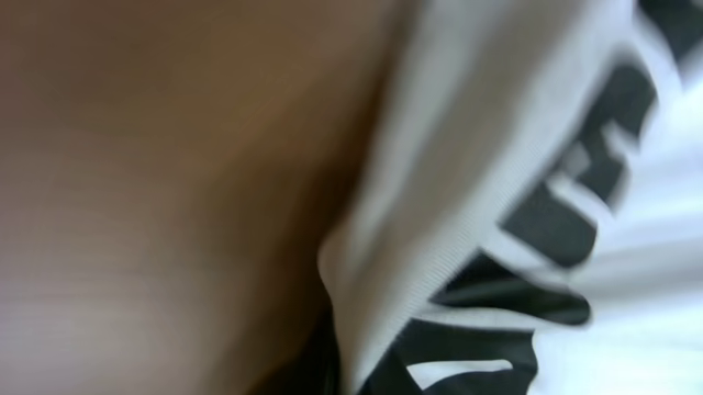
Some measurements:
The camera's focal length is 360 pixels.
From the jaws, how far left or right is the white T-shirt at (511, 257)? Report lengths in millimeters. Number only. Count right as positive.

57

What's the remaining forward stroke to the white T-shirt? Report lengths in millimeters. Number only.

33

